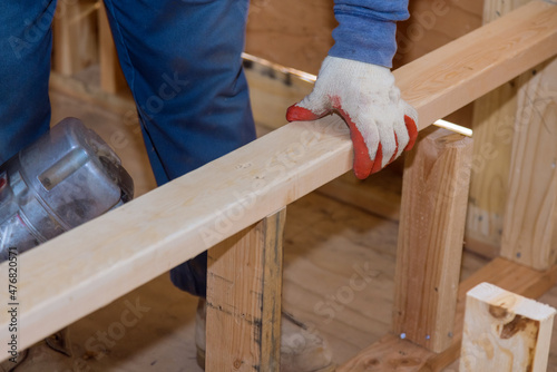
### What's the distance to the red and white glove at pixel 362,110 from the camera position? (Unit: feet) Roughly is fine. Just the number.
6

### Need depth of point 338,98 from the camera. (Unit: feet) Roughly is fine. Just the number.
6

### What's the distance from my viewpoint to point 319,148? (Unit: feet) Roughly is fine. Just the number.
6

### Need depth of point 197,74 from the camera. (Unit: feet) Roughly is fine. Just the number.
7

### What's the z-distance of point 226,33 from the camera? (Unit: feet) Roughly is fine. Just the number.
7

